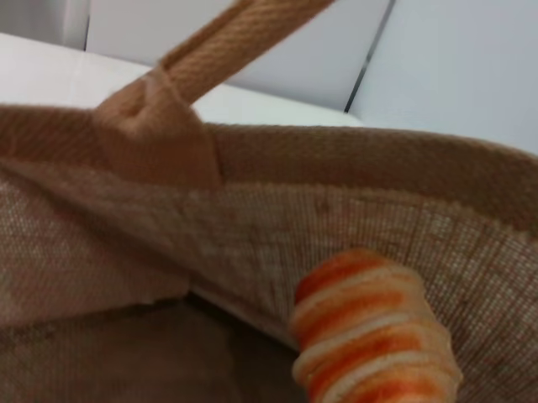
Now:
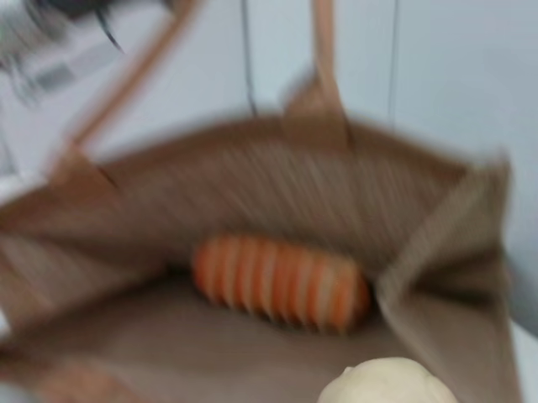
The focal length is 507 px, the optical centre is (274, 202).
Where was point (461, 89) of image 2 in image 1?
out of view
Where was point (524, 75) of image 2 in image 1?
out of view
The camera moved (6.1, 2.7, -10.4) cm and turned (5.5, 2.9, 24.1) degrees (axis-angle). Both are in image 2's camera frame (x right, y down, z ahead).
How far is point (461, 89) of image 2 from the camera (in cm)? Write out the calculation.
Match in image 1: out of view, so can't triangulate
Depth by eye ≈ 48.7 cm
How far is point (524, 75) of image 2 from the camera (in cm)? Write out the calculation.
Match in image 1: out of view, so can't triangulate
Depth by eye ≈ 42.4 cm
